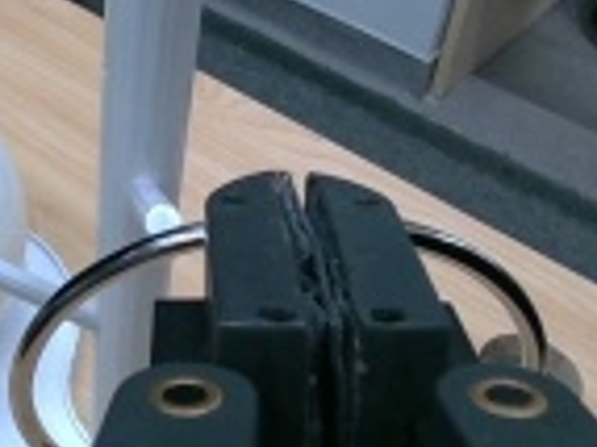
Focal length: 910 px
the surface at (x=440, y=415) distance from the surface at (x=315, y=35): 1.801 m
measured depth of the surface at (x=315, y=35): 1.830 m
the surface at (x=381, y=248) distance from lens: 0.095 m
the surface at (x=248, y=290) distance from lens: 0.086 m
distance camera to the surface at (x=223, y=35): 1.852 m
